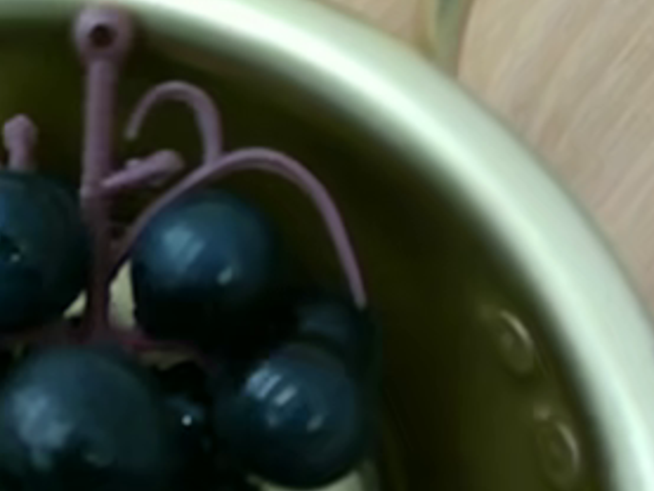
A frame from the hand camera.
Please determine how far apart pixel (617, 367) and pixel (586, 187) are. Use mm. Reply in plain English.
The segment joining pixel (617, 367) and pixel (586, 187) has a length of 94 mm.
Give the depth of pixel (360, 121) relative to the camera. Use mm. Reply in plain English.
In camera coordinates, pixel (360, 121) has a depth of 117 mm.
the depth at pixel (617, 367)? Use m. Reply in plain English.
The distance between the lens and pixel (617, 367) is 0.11 m.
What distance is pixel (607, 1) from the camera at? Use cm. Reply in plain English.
In camera coordinates, pixel (607, 1) has a depth of 21 cm.
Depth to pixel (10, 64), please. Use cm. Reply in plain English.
Looking through the camera, pixel (10, 64) is about 12 cm away.
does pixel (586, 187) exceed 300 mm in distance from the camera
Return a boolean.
false
